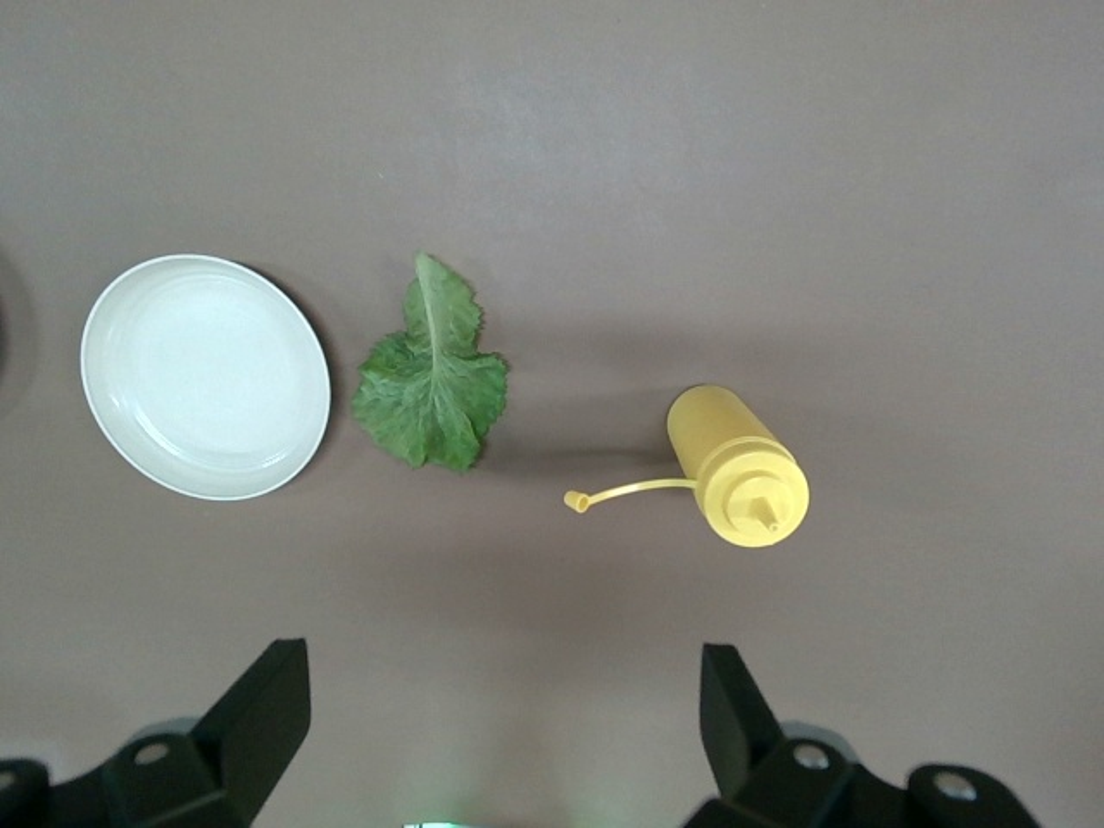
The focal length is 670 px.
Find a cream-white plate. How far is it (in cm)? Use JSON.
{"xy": [206, 376], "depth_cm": 54.3}
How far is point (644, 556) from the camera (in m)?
0.58
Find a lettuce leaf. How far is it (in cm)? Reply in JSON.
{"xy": [433, 382], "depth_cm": 52.3}
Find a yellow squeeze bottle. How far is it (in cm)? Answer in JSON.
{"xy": [742, 475], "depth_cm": 38.4}
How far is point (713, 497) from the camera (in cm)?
39.1
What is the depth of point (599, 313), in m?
0.52
